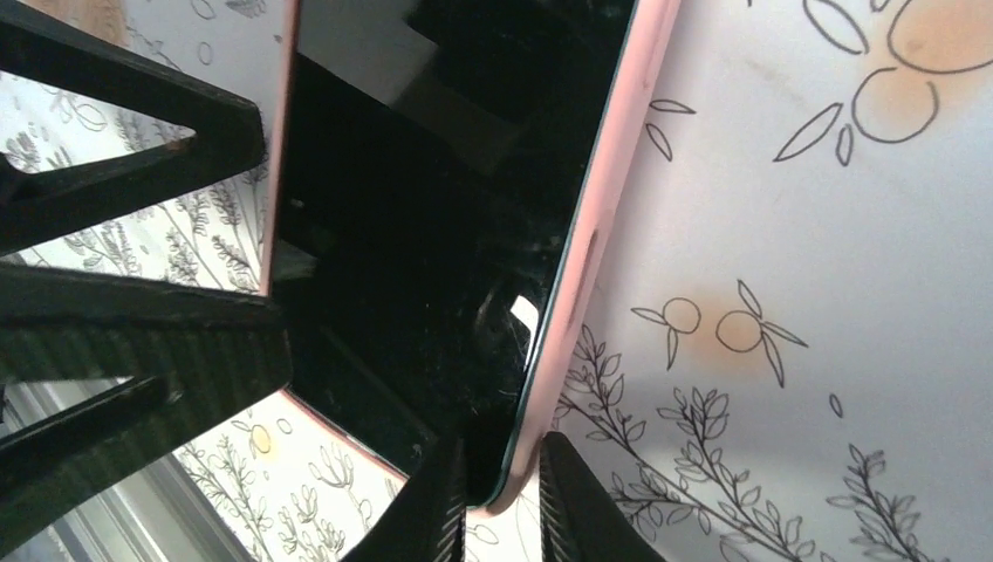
Q1. Tell me the horizontal and vertical moves to align the end effector with the phone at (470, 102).
a. 1 centimeter left, then 6 centimeters up b. 1 centimeter left, then 6 centimeters down
A1. a. 1 centimeter left, then 6 centimeters up

